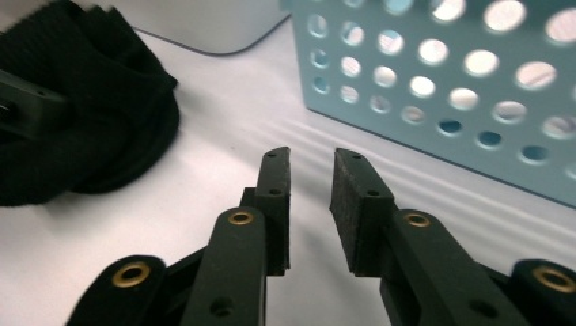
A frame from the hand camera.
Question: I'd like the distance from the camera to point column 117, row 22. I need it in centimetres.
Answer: Roughly 13.1 cm

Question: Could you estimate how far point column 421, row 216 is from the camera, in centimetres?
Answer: Roughly 6.7 cm

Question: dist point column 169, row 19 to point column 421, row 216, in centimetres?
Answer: Roughly 20.2 cm

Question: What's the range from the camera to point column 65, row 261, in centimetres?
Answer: Roughly 13.0 cm

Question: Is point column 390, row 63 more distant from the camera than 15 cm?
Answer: No

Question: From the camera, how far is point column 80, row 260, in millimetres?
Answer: Roughly 130 mm

